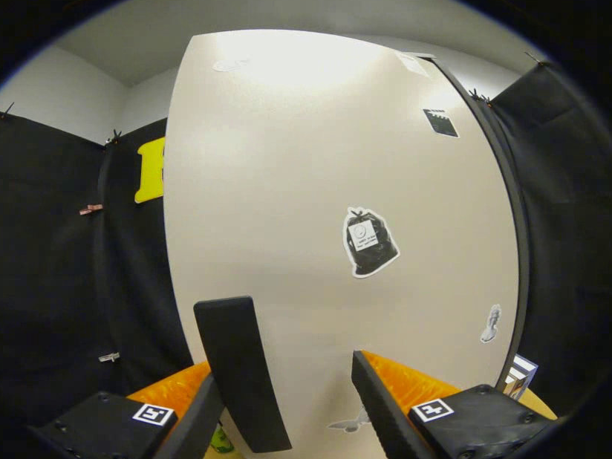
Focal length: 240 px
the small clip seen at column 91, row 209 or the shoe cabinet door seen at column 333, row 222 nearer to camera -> shoe cabinet door
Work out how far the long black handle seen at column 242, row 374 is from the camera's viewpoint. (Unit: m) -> 0.103
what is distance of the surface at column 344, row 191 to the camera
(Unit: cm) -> 15.8
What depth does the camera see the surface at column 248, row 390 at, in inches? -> 4.0
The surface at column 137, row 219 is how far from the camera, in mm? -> 745
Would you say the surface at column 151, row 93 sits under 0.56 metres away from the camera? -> no
